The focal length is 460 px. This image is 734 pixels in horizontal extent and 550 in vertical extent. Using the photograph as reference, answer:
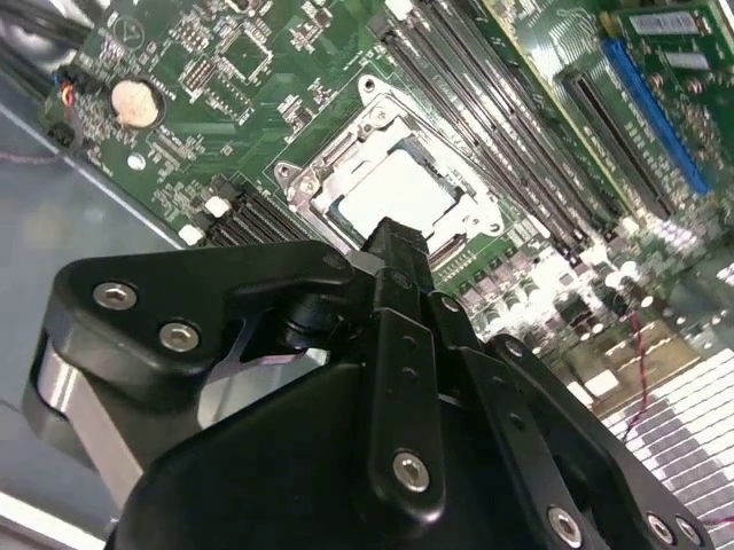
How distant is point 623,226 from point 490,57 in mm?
104

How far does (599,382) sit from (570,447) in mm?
176

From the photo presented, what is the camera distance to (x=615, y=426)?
24.5cm

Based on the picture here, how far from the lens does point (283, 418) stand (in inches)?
2.83

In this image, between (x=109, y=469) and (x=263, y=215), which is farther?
(x=263, y=215)

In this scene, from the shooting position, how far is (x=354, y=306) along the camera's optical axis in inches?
4.52

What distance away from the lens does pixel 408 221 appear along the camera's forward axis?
0.743 feet

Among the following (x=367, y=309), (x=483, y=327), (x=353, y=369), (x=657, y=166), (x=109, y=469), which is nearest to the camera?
(x=109, y=469)

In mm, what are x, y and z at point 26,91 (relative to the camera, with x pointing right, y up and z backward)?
(-161, 86, -213)

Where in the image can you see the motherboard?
(264, 80)

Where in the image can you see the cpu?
(397, 191)

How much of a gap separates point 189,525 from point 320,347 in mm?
65

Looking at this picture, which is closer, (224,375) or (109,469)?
(109,469)

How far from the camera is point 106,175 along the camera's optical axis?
221mm

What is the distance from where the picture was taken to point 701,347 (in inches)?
9.34

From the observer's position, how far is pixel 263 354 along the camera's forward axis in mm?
108

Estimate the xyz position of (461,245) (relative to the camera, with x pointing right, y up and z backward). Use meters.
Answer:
(0.050, 0.013, -0.235)

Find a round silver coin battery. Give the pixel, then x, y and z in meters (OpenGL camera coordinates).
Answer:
[135,103], at (-0.102, 0.075, -0.200)

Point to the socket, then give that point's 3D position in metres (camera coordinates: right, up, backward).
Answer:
[302, 182], at (-0.030, 0.043, -0.219)

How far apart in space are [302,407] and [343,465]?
0.039ft

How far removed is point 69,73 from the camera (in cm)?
18.5
